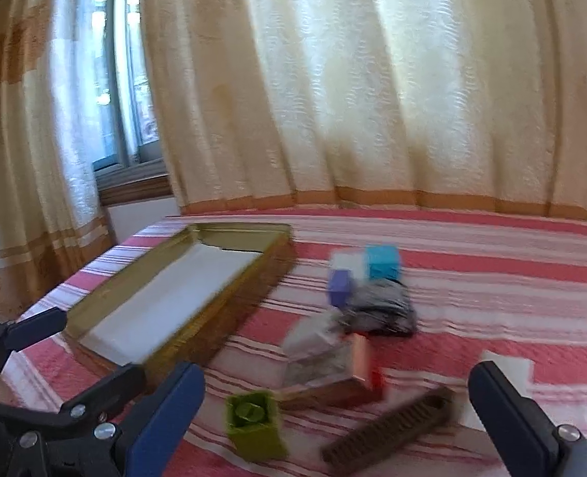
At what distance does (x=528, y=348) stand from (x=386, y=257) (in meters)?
0.160

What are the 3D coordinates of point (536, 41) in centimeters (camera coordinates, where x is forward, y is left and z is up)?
(33.2, -37.6, 34.4)

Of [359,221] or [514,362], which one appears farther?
[359,221]

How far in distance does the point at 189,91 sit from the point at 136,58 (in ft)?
1.720

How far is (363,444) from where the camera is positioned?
16.4 centimetres

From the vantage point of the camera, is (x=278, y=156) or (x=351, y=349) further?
(x=278, y=156)

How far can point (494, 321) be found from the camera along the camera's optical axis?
0.257 metres

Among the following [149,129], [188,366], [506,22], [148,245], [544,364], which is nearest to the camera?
[188,366]

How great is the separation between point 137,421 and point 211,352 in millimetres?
221

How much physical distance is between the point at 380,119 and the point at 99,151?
0.984 metres

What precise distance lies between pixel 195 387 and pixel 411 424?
0.481 ft

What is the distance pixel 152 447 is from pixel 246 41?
657mm

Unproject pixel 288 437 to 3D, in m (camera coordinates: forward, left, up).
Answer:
(0.191, 0.007, -0.138)

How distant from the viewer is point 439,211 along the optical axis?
0.548 meters

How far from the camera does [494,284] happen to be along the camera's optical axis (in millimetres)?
311

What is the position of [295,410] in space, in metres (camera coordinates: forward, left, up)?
(0.213, 0.002, -0.127)

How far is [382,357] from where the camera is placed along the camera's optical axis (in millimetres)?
250

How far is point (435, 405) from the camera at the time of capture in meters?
0.183

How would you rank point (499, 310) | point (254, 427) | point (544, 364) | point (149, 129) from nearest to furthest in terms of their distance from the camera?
point (254, 427) → point (544, 364) → point (499, 310) → point (149, 129)

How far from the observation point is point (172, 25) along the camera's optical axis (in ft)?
1.851

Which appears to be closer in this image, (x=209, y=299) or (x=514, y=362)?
(x=514, y=362)

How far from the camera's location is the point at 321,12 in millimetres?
498

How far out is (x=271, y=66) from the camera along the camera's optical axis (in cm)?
53.3
